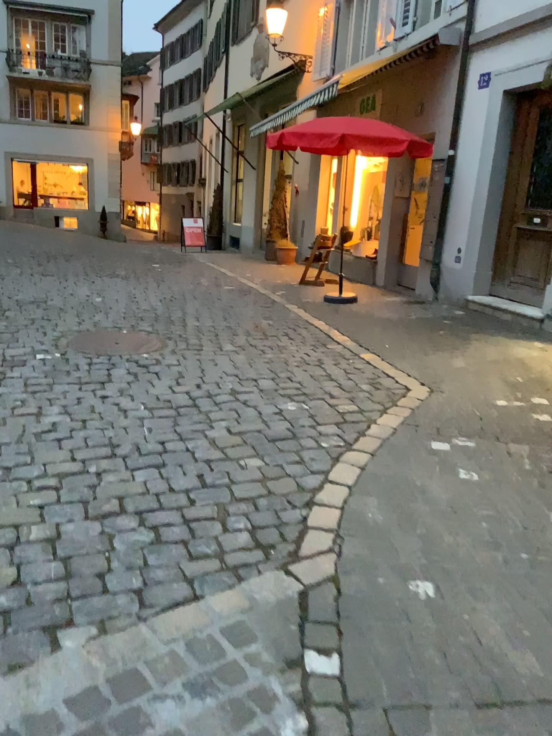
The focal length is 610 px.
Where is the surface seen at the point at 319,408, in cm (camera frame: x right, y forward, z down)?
(28, 384, 30)

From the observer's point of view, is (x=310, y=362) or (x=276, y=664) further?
(x=310, y=362)

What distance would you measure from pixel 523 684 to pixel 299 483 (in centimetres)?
135

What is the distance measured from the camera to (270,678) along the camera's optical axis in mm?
1708

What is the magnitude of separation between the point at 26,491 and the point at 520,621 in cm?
197

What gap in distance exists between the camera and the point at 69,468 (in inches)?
111

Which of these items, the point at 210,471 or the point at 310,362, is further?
the point at 310,362

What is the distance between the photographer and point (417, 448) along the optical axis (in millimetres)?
3305

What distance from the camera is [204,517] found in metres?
2.54

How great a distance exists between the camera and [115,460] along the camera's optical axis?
116 inches

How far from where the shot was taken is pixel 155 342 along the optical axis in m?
4.95

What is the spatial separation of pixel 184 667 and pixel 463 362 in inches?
145

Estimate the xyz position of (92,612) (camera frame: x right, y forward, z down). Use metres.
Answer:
(-0.58, 1.92, 0.80)

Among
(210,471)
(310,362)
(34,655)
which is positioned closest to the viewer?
(34,655)

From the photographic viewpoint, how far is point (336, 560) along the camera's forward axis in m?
2.28

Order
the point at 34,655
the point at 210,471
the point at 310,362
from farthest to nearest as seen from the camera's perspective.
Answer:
the point at 310,362, the point at 210,471, the point at 34,655

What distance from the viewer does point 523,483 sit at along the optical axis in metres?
2.95

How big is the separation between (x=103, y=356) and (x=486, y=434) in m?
2.72

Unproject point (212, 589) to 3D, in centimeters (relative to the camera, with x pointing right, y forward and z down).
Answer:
(-21, 208, 78)

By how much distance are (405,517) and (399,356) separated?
8.28ft

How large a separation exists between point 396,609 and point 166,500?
3.59 ft

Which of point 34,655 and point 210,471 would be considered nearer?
point 34,655

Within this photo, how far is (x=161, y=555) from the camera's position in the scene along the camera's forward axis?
7.41ft
